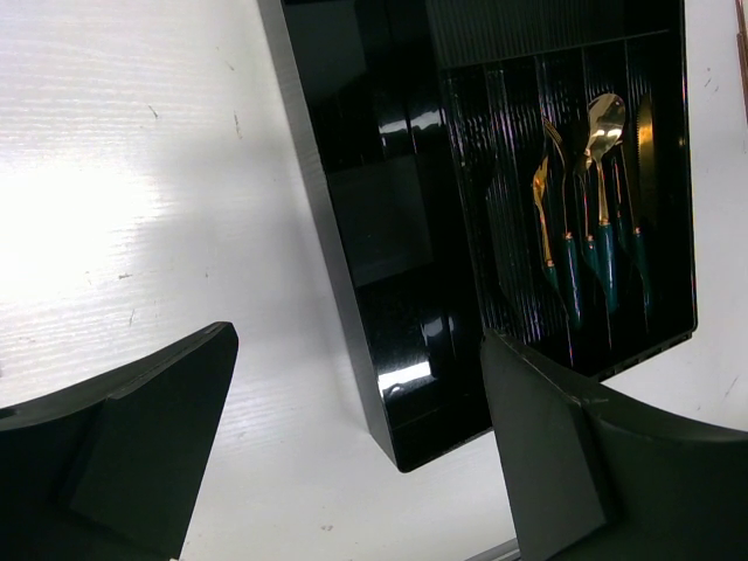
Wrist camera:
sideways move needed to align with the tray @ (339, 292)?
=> Left 18 mm.
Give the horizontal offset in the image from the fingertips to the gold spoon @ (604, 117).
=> Right 174 mm.
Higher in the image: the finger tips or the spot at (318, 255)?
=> The spot at (318, 255).
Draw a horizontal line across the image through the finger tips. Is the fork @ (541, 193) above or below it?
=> Above.
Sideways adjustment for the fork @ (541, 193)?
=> Right 136 mm.
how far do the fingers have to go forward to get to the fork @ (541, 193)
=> 203 mm.
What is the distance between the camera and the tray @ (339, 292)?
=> 302 mm.
